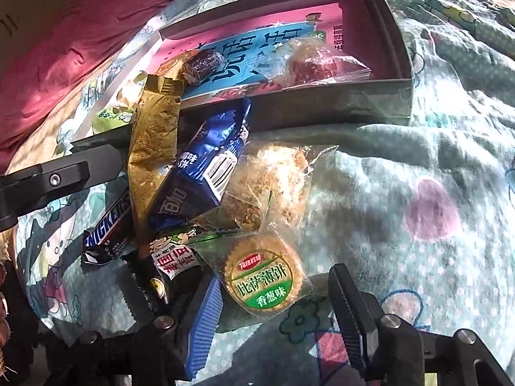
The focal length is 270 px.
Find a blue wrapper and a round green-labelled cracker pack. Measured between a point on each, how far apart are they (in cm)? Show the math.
Blue wrapper: pixel (201, 175), depth ≈ 11.3 cm
Round green-labelled cracker pack: pixel (263, 273), depth ≈ 10.6 cm
Gap in the image plane ≈ 4.9 cm
Depth gap = 11.3 − 10.6 = 0.7 cm
Distance = √(gap in the image plane² + depth gap²) = √(4.9² + 0.7²) = 4.9 cm
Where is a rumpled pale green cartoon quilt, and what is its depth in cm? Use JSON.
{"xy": [454, 180], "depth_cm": 11.8}
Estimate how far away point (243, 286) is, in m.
0.107
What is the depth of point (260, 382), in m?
0.108
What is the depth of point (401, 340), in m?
0.064
